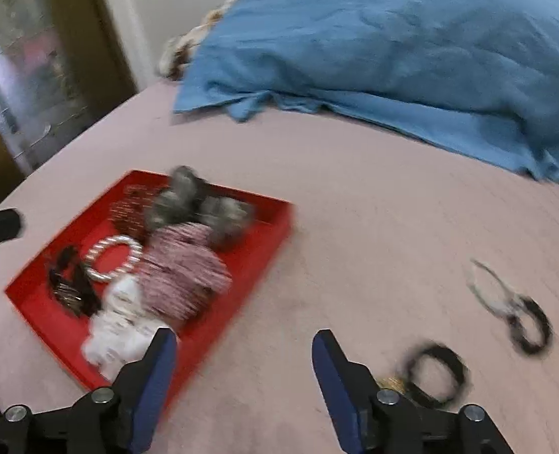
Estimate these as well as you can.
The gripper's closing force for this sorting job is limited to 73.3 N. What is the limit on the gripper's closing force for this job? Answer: 73.3 N
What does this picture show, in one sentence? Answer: It shows a gripper's view of a pale fabric surface with a box of hair accessories, some loose bands and a bunched-up cloth.
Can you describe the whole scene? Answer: A red open box holding several scrunchies and hair ties sits on the left of a pale pinkish fabric surface. A few more dark and light bands lie loose on the right, and a rumpled blue cloth lies across the back. Dark gripper fingers reach in from the bottom edge.
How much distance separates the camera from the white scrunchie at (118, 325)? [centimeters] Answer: approximately 21 centimeters
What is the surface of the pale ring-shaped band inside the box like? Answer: Bumpy, like beads or coils
